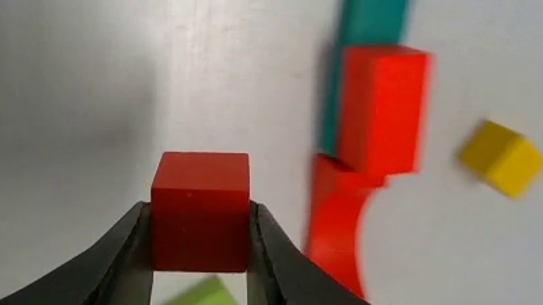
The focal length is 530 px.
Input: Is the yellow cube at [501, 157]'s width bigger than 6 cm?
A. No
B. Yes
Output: A
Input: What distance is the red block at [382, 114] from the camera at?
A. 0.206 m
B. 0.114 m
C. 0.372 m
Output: A
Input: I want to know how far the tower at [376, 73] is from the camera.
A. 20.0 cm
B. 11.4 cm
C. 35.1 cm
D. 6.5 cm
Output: A
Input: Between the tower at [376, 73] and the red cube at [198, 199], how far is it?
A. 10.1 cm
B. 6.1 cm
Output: A
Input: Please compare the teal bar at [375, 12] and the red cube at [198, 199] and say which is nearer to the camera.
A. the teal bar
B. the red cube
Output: B
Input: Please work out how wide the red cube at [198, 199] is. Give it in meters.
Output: 0.025 m
